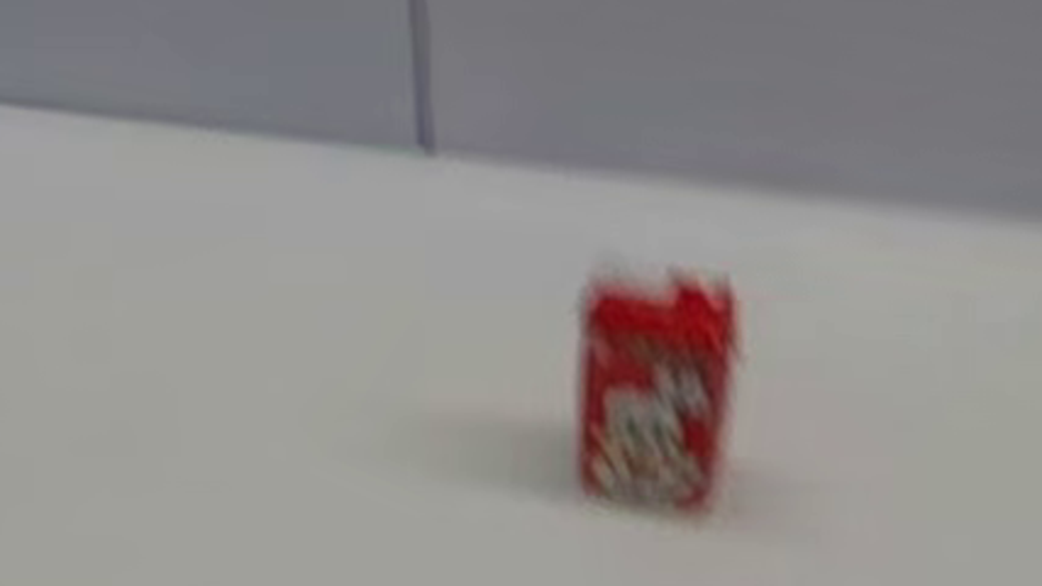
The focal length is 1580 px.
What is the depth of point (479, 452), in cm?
61.0
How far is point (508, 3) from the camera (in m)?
0.698
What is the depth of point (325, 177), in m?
0.779
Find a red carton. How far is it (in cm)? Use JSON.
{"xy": [657, 350], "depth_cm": 54.8}
